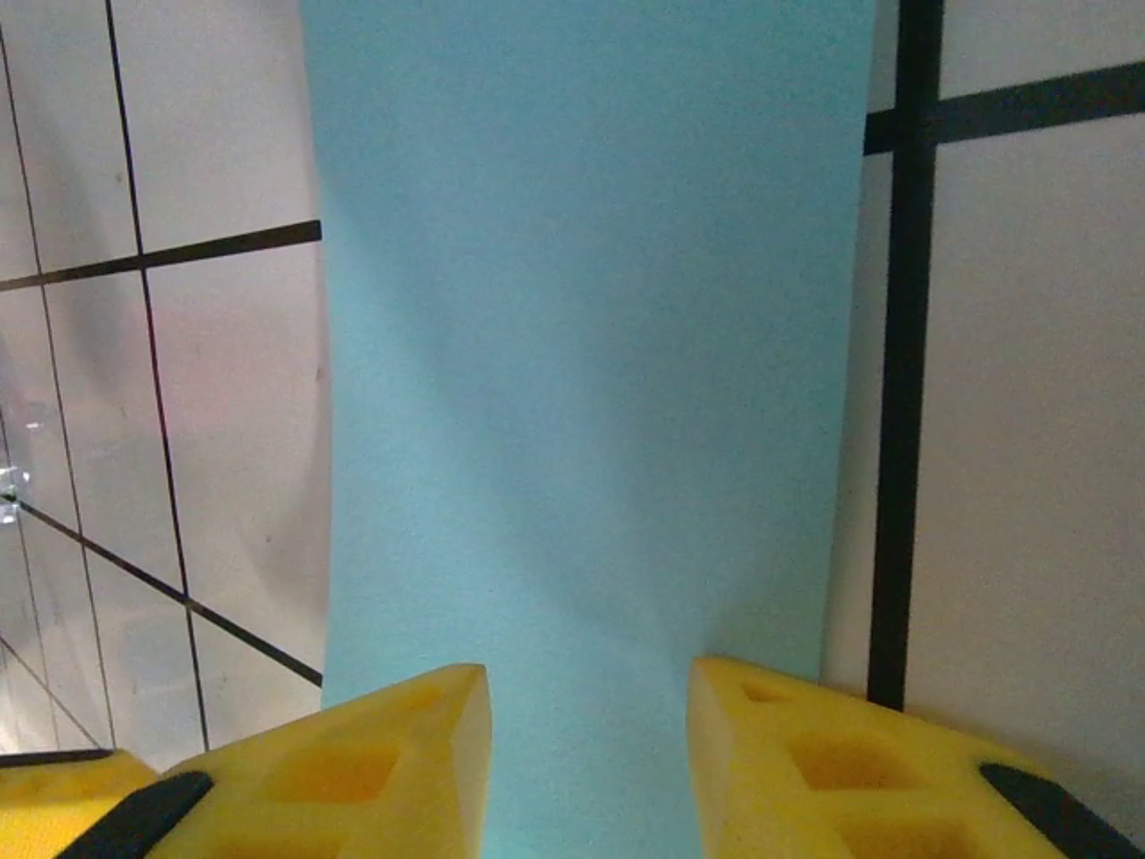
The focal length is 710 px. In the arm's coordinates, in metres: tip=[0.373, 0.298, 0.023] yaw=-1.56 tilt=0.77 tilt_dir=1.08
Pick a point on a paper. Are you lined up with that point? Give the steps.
Paper: at (591, 323)
Spot straight below the gripper: (634, 670)
Error right in the picture: about -0.005 m
Error up in the picture: about 0.049 m
Picture right, in the arm's axes = (cos(yaw), sin(yaw)) = (cos(-1.56), sin(-1.56)) = (0.011, -1.000)
Picture up, in the arm's axes = (-sin(yaw), cos(yaw)) = (1.000, 0.011)
Move = error right * picture right + error up * picture up = -0.005 * (0.011, -1.000) + 0.049 * (1.000, 0.011) = (0.049, 0.006) m
New position = tip + move = (0.373, 0.298) + (0.049, 0.006) = (0.422, 0.304) m
Distance to move = sqrt(0.049^2 + 0.006^2) = 0.049 m
Lined up (within 0.02 m)? 0.049 >= 0.02, so no
